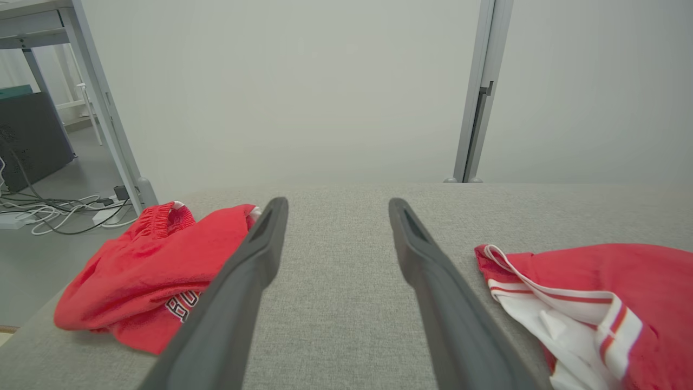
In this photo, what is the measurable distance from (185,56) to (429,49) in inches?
24.08

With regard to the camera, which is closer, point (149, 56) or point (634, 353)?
point (634, 353)

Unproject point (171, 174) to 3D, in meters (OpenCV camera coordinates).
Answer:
(-0.558, -0.039, 0.833)

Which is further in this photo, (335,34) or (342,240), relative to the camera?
(335,34)

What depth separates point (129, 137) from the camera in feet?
2.57

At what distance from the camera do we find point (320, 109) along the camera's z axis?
705 mm

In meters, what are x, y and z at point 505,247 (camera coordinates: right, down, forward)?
(0.180, 0.069, 0.297)

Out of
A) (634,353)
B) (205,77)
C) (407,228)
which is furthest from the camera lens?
(205,77)

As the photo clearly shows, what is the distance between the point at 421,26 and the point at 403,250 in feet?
2.18

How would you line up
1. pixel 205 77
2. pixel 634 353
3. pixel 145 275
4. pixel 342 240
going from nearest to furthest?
pixel 634 353, pixel 145 275, pixel 342 240, pixel 205 77

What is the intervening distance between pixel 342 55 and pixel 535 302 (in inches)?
24.38

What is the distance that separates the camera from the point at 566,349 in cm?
17.1

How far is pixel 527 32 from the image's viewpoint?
59.0 cm

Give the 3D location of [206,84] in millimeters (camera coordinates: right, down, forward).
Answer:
(-374, -272, 694)

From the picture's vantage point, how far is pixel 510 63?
623 mm

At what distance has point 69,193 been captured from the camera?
51.44 inches

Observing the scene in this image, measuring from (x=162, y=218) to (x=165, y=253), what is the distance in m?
0.15

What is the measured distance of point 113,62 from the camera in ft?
2.24

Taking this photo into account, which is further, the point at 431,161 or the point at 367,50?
the point at 431,161

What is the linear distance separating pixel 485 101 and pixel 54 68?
3.74 meters

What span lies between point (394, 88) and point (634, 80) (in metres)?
0.59

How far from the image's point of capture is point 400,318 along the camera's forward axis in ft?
0.74

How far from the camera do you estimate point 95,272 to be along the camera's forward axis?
0.25 m
